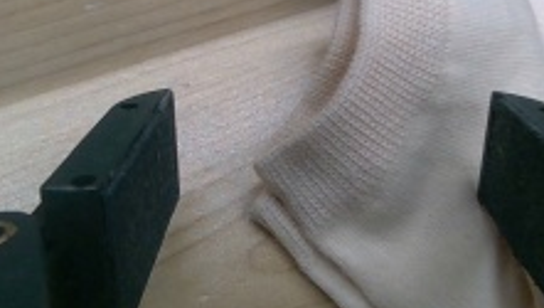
Distance between the point at (340, 124) and the sock @ (449, 50) please
Measure in cm. Answer in JSON.
=> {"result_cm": 2}
The sock @ (449, 50) is less than 20cm from camera, true? Answer in JSON.
=> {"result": true}
distance camera the point at (82, 40)
Measure in cm. Answer in JSON.
=> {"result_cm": 13}
Which is the closer of the two, the point at (294, 55) or the point at (340, 124)? Answer in JSON.
=> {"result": "point at (340, 124)"}
The point at (82, 87) or the point at (404, 168), farther from camera? Answer in JSON.
=> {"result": "point at (82, 87)"}
